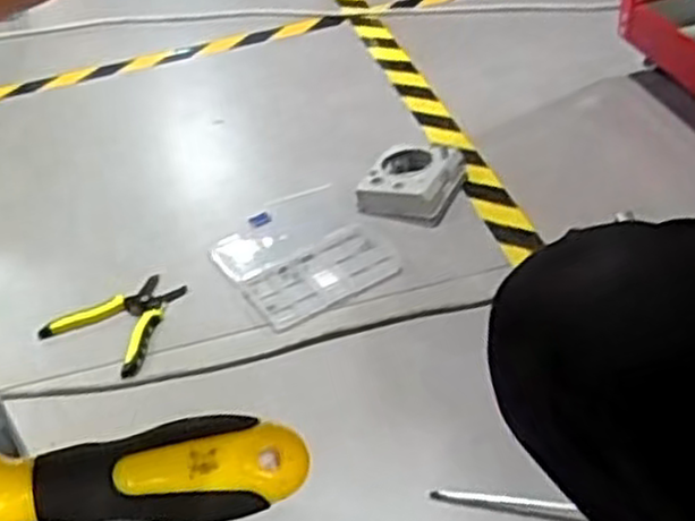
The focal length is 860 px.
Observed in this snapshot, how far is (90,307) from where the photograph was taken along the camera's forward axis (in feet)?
3.27

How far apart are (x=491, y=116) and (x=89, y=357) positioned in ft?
2.13

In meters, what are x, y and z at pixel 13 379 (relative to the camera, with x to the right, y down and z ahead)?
(-0.364, 0.130, 0.921)

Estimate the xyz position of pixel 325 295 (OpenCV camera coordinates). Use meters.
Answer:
(-0.025, 0.039, 0.979)

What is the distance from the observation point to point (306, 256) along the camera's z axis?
102.9 cm

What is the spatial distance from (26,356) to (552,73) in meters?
0.85

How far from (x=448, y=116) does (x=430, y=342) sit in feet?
1.54

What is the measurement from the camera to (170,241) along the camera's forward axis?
109.1 cm

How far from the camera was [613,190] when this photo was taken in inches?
41.93

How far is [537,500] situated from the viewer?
0.73 m

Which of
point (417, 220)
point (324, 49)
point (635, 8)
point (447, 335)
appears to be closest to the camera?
point (447, 335)

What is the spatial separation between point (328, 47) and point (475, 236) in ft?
2.07

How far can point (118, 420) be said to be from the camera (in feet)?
2.82

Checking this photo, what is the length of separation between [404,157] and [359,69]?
1.085ft

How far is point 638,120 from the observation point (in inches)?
46.15

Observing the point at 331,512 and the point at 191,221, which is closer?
the point at 331,512

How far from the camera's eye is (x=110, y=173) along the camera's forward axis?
126.3 cm

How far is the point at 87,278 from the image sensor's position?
104.9cm

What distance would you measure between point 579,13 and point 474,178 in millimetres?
493

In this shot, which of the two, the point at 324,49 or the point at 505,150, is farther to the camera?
the point at 324,49

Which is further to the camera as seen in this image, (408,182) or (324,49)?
(324,49)

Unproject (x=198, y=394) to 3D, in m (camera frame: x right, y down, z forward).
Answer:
(-0.154, 0.139, 0.887)

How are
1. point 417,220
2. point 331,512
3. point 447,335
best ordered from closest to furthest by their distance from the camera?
1. point 331,512
2. point 447,335
3. point 417,220
